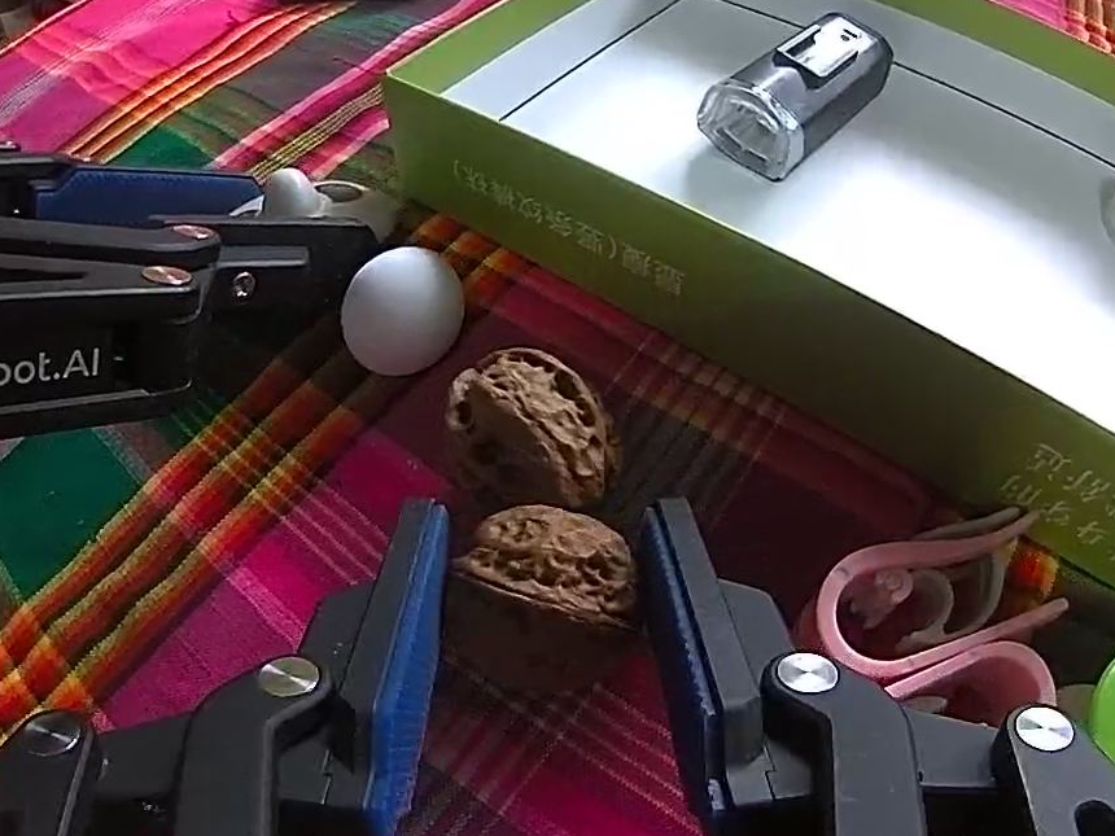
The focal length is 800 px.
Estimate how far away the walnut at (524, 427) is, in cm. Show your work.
Physical size ≈ 2.6 cm
Opposite edges: (449, 427), (612, 427)
Size in pixels = 612 - 449 = 163 px
Distance from the camera = focal length · physical size / size in pixels = 800 · 2.6 / 163 = 12.8 cm
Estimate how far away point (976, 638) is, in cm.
10.1
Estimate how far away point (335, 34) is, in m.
0.26
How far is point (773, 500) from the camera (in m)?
0.14
